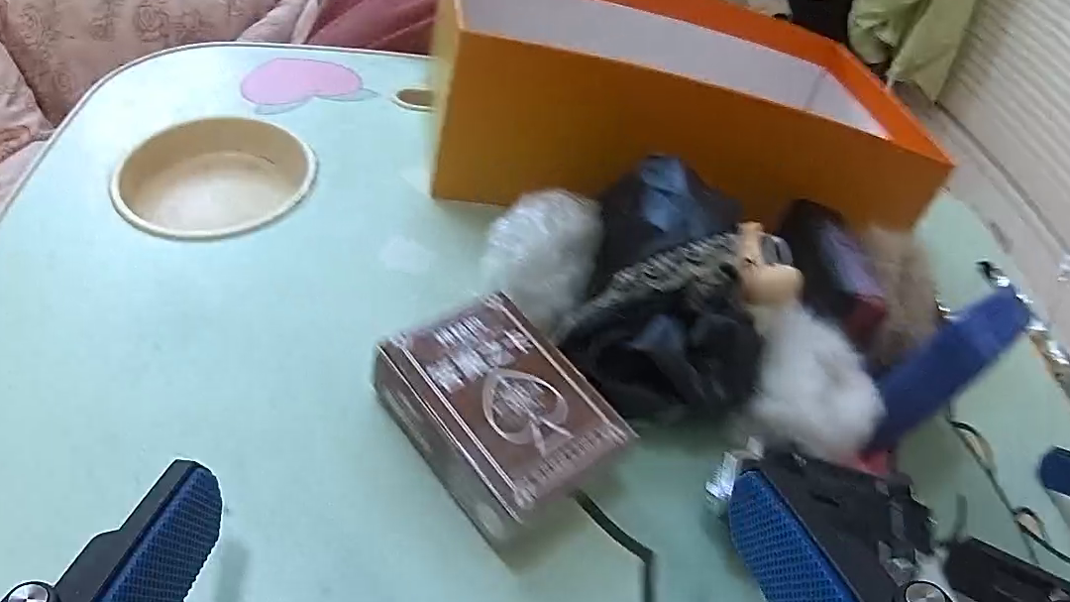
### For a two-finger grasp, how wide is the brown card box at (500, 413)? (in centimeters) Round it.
The span of the brown card box at (500, 413) from edge to edge is 4 centimeters.

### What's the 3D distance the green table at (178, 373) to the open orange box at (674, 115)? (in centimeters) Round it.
The 3D distance between the green table at (178, 373) and the open orange box at (674, 115) comes to 18 centimeters.

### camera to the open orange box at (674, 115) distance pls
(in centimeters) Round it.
The distance from the camera to the open orange box at (674, 115) is 19 centimeters.

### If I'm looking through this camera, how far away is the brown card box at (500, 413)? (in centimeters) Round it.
From where the picture was taken, the brown card box at (500, 413) is about 14 centimeters away.

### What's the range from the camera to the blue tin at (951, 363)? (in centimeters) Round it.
In camera coordinates, the blue tin at (951, 363) has a depth of 14 centimeters.

